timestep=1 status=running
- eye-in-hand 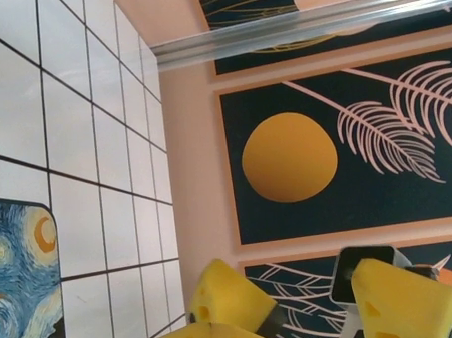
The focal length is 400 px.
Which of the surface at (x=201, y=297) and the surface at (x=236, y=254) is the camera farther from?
The surface at (x=236, y=254) is the farther one.
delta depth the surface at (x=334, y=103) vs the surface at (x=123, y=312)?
By about 330 millimetres.
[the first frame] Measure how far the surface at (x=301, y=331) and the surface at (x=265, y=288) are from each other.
Estimated: 101 millimetres.
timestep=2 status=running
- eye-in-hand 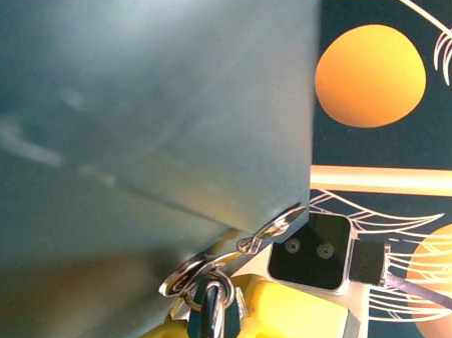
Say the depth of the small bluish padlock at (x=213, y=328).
It's about 78 millimetres away.
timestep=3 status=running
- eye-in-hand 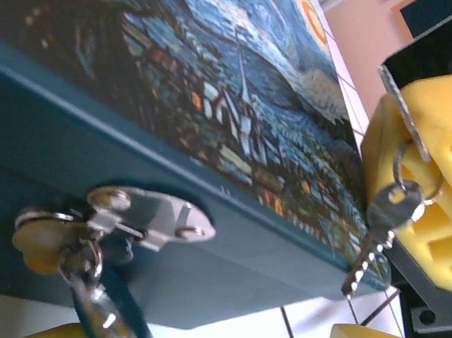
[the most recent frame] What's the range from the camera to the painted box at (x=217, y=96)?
It's 68 millimetres away.
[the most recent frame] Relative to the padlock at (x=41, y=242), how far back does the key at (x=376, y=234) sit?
I'd say 34 millimetres.
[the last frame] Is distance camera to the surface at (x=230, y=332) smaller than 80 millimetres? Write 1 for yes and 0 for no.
0
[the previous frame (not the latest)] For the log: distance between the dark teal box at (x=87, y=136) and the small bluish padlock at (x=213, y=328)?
Looks like 51 millimetres.
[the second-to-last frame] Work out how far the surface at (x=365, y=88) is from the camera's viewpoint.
About 701 millimetres from the camera.
